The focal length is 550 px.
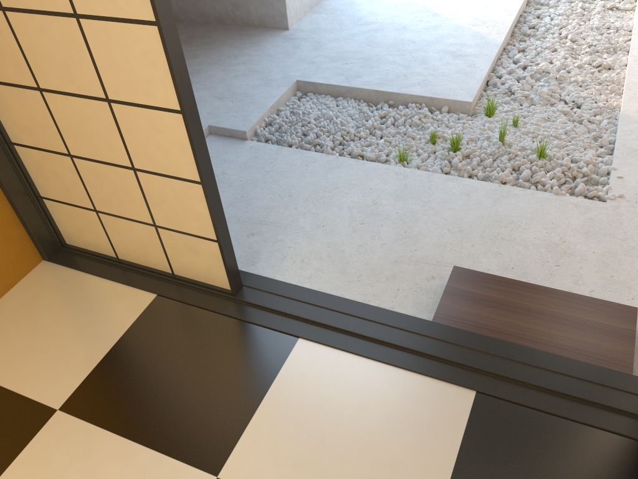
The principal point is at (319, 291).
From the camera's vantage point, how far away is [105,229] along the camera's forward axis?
2318 mm

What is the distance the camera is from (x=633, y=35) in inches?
156

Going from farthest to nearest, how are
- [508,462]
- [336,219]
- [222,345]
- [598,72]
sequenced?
[598,72] > [336,219] > [222,345] > [508,462]

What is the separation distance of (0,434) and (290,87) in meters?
2.75

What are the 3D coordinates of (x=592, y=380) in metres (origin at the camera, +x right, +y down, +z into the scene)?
(0.90, 0.29, 1.82)

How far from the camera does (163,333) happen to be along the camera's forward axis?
2.14 metres

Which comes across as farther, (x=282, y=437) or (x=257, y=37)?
(x=257, y=37)

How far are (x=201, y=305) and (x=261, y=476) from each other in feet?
2.60

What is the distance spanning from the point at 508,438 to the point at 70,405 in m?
1.49

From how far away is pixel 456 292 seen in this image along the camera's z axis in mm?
2213

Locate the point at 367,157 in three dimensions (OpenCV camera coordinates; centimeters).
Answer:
(28, -76, 313)

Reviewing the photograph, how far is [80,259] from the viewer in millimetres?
2486

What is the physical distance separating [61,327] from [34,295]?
0.86ft

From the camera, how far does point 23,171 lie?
7.37 feet

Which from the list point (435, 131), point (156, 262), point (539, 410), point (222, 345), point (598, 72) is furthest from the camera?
point (598, 72)

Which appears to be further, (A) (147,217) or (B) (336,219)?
(B) (336,219)

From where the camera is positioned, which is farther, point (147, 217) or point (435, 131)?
point (435, 131)

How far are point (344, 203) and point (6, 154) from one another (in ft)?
5.02

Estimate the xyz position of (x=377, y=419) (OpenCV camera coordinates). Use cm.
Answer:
(19, 42, 181)

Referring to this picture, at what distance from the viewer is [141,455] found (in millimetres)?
1783

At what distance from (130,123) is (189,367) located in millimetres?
868

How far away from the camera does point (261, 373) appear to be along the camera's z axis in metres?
1.97

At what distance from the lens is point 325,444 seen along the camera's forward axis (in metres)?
1.76
